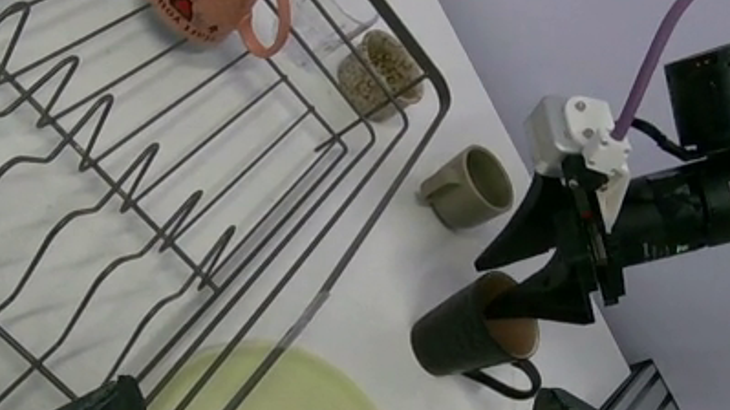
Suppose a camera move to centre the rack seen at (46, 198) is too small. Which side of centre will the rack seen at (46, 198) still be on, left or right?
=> left
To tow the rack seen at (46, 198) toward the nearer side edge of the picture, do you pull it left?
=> yes
